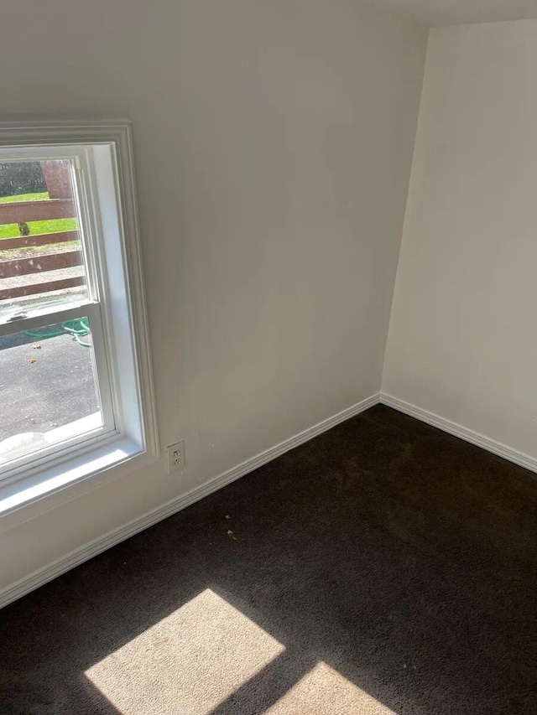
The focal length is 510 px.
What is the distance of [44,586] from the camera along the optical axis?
6.12 feet

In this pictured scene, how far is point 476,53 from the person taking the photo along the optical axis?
225 centimetres

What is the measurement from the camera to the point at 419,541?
2.11 meters

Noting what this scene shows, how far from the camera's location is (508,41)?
84.1 inches

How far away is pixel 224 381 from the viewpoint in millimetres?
2195

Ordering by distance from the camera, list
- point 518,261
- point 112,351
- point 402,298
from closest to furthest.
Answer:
point 112,351, point 518,261, point 402,298

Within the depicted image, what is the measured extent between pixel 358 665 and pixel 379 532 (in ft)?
1.98

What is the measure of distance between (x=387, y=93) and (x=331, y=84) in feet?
1.25

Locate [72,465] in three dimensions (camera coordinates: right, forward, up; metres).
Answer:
(-0.72, 1.88, -0.40)

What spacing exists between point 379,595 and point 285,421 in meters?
0.96

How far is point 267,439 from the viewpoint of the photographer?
2531mm

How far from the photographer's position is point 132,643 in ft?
5.49

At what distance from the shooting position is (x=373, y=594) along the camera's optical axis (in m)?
1.87

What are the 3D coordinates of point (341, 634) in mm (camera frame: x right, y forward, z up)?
(247, 1720, -931)

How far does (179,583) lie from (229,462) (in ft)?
2.04

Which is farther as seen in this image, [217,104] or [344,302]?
[344,302]

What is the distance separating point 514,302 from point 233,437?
4.83 ft

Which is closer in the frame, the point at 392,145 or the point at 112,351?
the point at 112,351

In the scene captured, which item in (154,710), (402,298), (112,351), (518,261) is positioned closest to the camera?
(154,710)

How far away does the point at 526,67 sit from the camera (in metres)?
2.12

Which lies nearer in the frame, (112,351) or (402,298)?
(112,351)

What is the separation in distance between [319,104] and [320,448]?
162 cm

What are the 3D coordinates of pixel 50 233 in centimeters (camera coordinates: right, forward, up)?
(-70, 165, 40)
